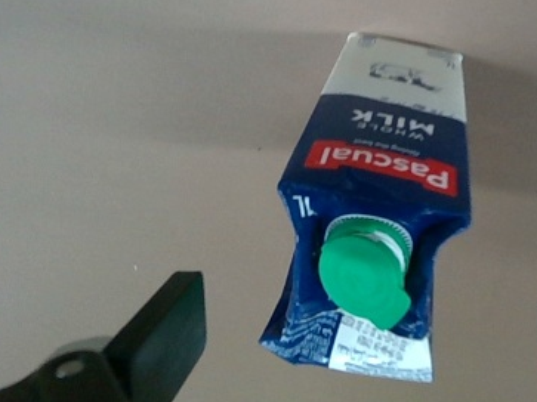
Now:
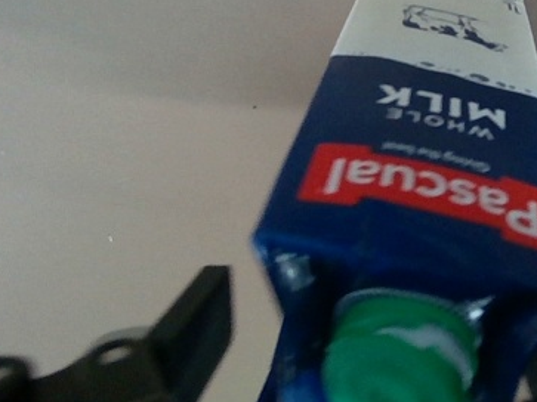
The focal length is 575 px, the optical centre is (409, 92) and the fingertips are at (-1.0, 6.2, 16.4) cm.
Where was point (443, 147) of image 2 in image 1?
[390, 142]
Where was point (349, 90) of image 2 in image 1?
[333, 113]
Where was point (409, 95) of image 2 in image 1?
[371, 115]
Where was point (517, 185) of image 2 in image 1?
[435, 163]
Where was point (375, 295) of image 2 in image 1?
[349, 218]
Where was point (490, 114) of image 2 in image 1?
[423, 127]
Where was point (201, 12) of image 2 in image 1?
[220, 75]
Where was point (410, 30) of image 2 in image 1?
[374, 78]
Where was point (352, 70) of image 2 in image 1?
[335, 102]
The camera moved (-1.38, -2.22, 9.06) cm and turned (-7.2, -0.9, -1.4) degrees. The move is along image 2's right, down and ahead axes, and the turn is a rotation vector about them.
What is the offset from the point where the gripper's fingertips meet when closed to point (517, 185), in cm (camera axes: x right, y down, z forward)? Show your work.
Same point in image 1: (435, 163)
Lens distortion: small
Corrected for the turn = (435, 163) rotated by (7.2, 0.9, 1.4) degrees = (443, 91)
Shift in y = 91 - 185 = -94 px
Pixels from centre = 91 - 92 = -1 px
Depth = (focal length * move down - pixels from centre * move ahead) / shift = (575 * (-2.22) - (-1) * 9.06) / (-94) = (-1276.5 - (-9.06)) / (-94) = -1267.44 / (-94) = 13.5 cm
Right of the camera = (x - centre x) * depth / focal length = (517 - 409) * 13.5 / 575 = 2.5 cm
Down from the camera = (y - centre y) * depth / focal length = (185 - 92) * 13.5 / 575 = 2.2 cm
From the fingertips = (right, down, depth) - fingertips = (2.5, 2.2, 13.5) - (-1.0, 6.2, 16.4) = (3.5, -4.0, -2.9) cm
Between the fingers? no
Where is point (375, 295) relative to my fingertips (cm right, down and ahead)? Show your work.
Same point in image 1: (349, 218)
Lens distortion: small
Corrected for the turn = (349, 218) rotated by (7.2, 0.9, 1.4) degrees = (357, 142)
Shift in y = 142 - 295 = -153 px
Pixels from centre = 142 - 92 = 50 px
Depth = (focal length * move down - pixels from centre * move ahead) / shift = (575 * (-2.22) - 50 * 9.06) / (-153) = (-1276.5 - 453) / (-153) = -1729.5 / (-153) = 11.3 cm
Right of the camera = (x - centre x) * depth / focal length = (375 - 409) * 11.3 / 575 = -0.7 cm
Down from the camera = (y - centre y) * depth / focal length = (295 - 92) * 11.3 / 575 = 4.0 cm
From the fingertips = (right, down, depth) - fingertips = (-0.7, 4.0, 11.3) - (-1.0, 6.2, 16.4) = (0.3, -2.2, -5.1) cm
Between the fingers? no
